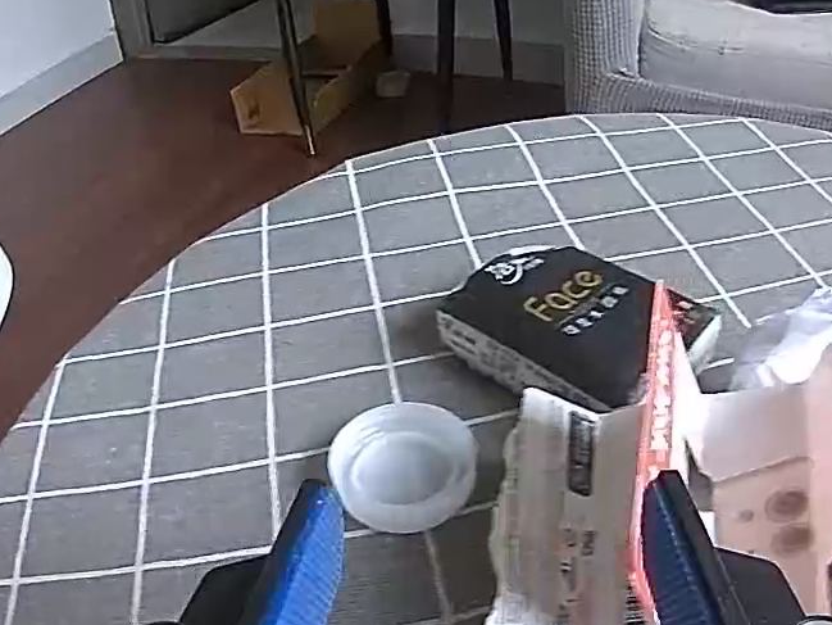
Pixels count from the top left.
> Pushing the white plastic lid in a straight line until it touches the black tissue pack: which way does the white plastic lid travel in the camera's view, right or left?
Right
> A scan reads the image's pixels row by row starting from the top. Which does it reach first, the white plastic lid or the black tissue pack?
The black tissue pack
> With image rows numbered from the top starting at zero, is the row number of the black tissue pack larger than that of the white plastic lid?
No
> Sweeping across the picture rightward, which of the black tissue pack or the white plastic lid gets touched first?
The white plastic lid
